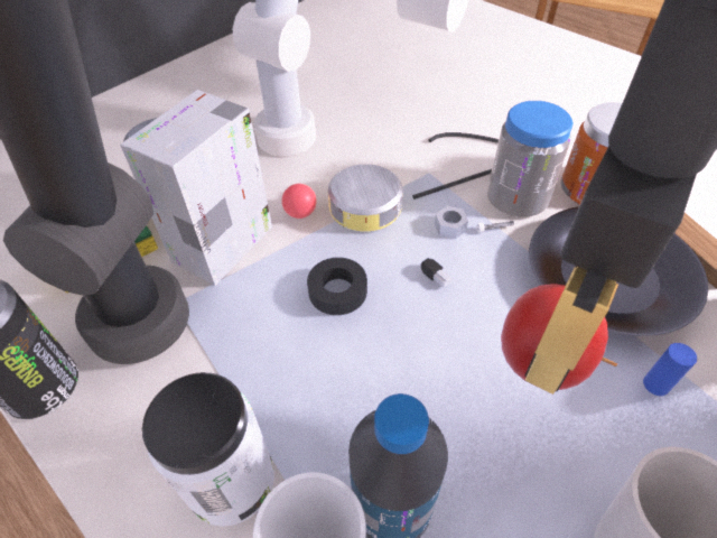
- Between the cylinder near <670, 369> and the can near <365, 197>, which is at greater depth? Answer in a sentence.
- The can, it's more distant.
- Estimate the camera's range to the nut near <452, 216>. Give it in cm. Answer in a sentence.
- It's about 60.7 cm away.
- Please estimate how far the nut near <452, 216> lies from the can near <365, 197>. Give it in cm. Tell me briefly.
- Around 10.2 cm.
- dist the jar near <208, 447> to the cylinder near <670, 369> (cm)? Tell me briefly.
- Straight line: 36.8 cm.
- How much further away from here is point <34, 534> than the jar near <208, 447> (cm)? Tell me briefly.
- 83.5 cm.
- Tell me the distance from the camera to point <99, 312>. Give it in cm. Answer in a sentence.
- The camera is 47.0 cm from point <99, 312>.
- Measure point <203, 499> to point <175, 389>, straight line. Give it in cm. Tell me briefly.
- Straight line: 7.6 cm.
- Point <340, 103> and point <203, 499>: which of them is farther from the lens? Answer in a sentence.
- Point <340, 103> is more distant.
